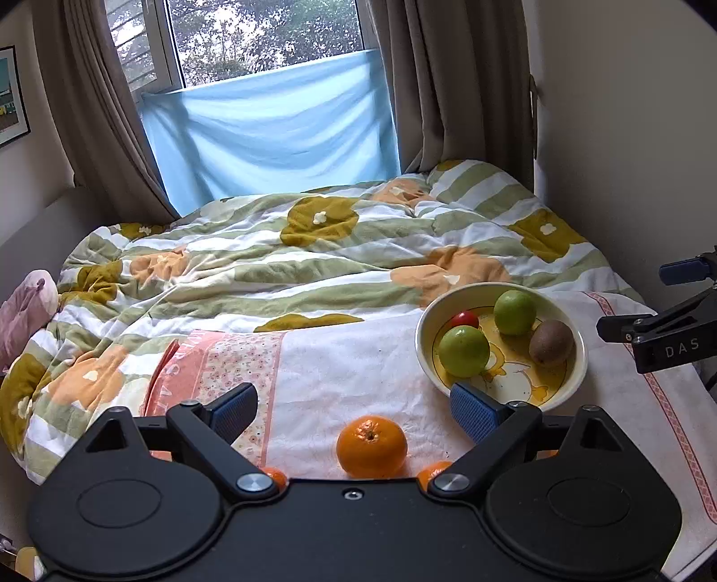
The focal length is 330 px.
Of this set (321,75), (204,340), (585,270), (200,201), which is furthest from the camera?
(200,201)

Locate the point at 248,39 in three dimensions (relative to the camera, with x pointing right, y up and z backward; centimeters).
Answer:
(-46.2, 120.0, -105.7)

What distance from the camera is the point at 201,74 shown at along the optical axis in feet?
3.705

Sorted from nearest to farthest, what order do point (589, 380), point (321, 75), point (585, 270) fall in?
point (589, 380) → point (585, 270) → point (321, 75)

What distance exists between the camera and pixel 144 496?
49mm

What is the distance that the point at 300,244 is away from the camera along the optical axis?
0.965 m

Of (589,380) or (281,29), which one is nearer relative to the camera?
(589,380)

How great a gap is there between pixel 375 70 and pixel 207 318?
120.3cm

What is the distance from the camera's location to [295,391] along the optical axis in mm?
368

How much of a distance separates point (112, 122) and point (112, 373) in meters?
1.135

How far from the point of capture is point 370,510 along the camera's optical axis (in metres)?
0.055

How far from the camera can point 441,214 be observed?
2.956ft

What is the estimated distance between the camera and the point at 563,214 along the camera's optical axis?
112.3 centimetres

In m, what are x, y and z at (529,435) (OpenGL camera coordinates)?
(0.051, -0.036, -0.082)

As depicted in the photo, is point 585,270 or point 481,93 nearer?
point 585,270

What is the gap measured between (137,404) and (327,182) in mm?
1235

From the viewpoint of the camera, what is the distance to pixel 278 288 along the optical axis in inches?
33.44

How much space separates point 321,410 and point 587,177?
1.179 m

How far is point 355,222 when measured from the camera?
92.5 centimetres

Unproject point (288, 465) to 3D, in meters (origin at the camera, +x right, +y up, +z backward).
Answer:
(-0.063, -0.150, -0.297)

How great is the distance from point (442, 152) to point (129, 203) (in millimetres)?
1418

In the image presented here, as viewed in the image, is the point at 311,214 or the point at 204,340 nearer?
the point at 204,340

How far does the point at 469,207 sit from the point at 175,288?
962mm
